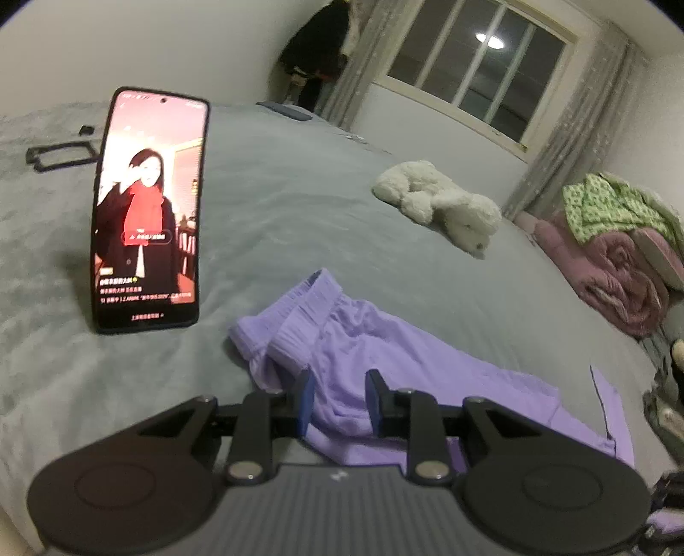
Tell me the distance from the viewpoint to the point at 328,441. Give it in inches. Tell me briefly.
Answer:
It's about 6.4 inches away.
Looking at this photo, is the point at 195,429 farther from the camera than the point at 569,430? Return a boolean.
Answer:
false
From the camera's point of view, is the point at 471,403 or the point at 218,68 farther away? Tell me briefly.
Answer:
My answer is the point at 218,68.
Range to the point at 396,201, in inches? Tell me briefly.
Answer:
I'd say 24.4 inches.
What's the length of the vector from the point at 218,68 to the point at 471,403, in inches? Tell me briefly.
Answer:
Roughly 84.3 inches.
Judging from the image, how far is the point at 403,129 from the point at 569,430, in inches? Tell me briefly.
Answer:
~100.9 inches
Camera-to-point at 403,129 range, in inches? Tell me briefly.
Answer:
Roughly 90.1 inches from the viewpoint.
